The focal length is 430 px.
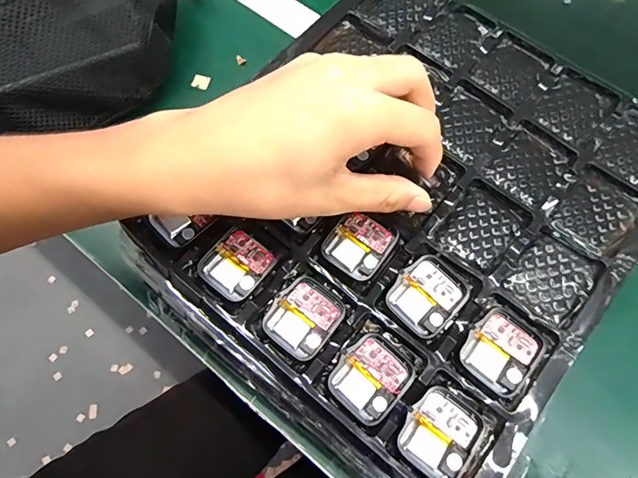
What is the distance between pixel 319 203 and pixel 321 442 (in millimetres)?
189

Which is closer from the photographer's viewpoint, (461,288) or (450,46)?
(461,288)

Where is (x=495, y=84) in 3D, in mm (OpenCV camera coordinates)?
(126, -111, 309)

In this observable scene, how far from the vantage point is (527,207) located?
0.276 m

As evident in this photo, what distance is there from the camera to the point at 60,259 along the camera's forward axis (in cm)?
105.8

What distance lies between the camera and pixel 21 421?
0.939 m

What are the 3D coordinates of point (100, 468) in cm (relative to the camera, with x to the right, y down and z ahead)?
(-23.9, 25.2, 47.3)

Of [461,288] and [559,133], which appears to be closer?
[461,288]

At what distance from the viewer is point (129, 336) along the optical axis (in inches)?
40.42

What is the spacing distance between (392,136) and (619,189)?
17.7 cm

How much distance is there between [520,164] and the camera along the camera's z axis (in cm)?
28.8

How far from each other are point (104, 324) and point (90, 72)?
2.660ft

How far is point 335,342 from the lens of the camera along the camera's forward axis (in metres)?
0.254

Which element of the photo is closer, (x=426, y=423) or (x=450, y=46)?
(x=426, y=423)

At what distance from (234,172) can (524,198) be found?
189 millimetres

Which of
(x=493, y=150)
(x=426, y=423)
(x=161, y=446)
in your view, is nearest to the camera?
(x=426, y=423)

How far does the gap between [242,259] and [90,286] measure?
0.943 metres

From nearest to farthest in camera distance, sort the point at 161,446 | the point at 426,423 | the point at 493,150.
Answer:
the point at 426,423 → the point at 493,150 → the point at 161,446

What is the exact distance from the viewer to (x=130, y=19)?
1.202ft

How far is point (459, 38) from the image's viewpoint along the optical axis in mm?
323

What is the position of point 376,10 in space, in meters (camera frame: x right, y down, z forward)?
(0.044, -0.175, 0.331)

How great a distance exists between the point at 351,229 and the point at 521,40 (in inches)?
7.89

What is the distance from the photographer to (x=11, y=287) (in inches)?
40.14
